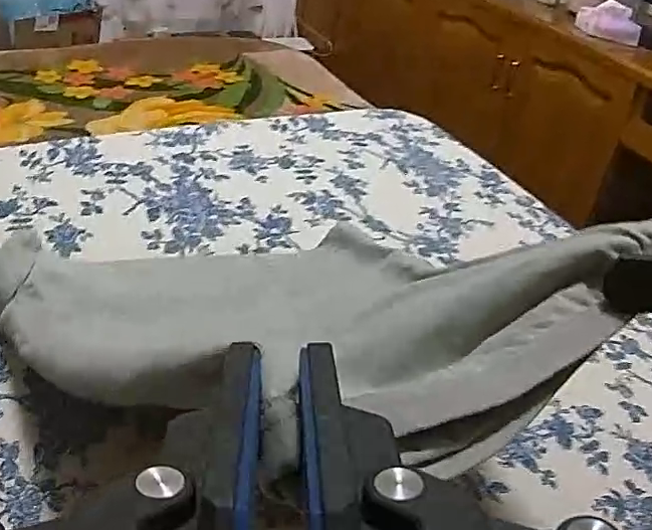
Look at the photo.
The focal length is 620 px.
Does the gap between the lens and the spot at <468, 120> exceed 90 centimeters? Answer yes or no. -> Yes
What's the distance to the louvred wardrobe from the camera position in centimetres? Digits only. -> Not in the image
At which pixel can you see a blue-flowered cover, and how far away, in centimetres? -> <197, 181>, 39.9 centimeters
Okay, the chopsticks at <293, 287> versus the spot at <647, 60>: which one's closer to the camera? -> No chopsticks in this image
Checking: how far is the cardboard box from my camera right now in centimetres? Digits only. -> 142.1
